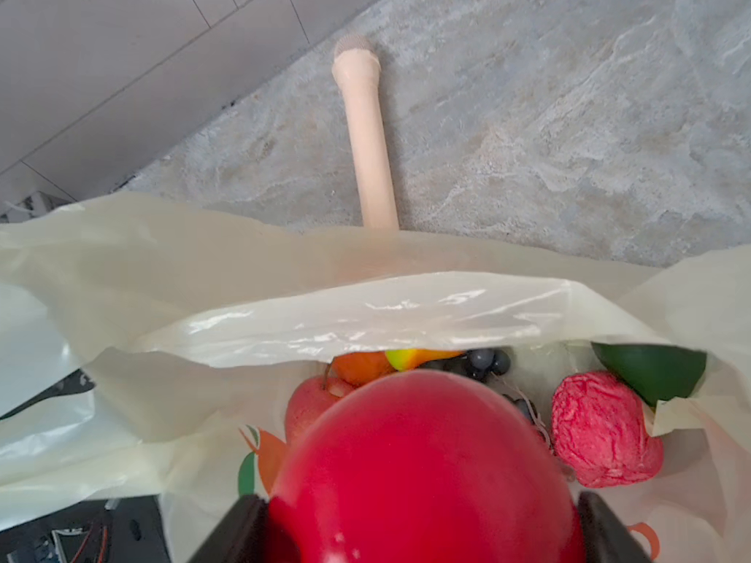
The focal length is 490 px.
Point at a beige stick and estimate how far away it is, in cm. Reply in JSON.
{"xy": [355, 60], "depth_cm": 48.7}
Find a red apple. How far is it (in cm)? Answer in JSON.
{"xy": [424, 538], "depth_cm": 6.3}
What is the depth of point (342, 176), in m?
0.49
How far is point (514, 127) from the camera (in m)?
0.48
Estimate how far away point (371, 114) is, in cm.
47.7
